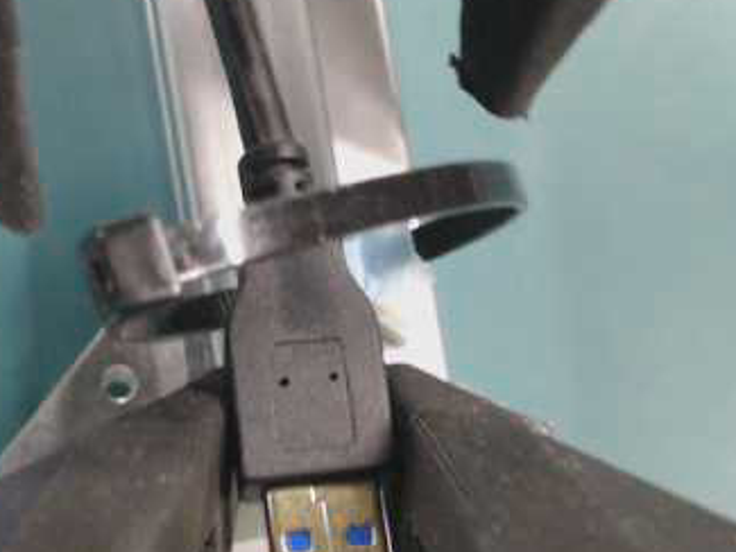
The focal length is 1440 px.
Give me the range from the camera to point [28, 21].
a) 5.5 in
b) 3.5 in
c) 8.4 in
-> c
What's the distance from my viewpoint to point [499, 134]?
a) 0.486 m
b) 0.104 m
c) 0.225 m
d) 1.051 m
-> c
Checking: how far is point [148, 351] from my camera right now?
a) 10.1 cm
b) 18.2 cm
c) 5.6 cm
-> b
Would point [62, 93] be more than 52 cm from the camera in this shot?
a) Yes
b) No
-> b
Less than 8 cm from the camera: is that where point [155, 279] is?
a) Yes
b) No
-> b
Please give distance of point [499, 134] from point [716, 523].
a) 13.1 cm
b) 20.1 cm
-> a
